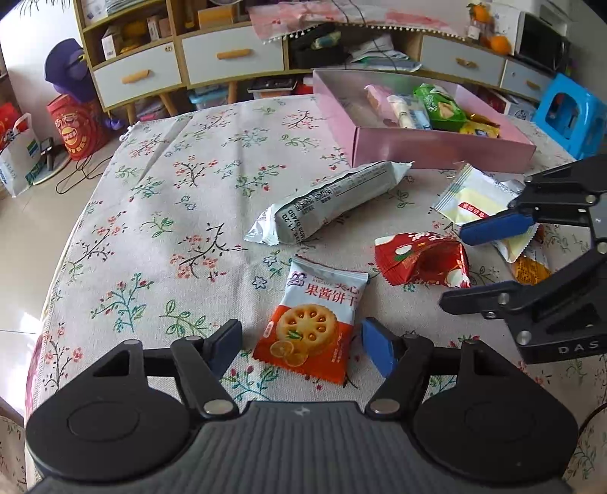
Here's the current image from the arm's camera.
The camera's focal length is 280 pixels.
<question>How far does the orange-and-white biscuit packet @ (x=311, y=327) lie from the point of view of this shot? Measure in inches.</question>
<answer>roughly 5.9in</answer>
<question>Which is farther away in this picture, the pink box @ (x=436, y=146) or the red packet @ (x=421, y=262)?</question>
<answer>the pink box</answer>
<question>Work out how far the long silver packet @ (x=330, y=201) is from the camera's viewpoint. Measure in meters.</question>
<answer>roughly 0.190m</answer>
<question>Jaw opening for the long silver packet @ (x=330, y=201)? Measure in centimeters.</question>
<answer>roughly 2.6cm</answer>
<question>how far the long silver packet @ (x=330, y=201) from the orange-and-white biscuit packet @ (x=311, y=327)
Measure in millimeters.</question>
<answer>roughly 87mm</answer>
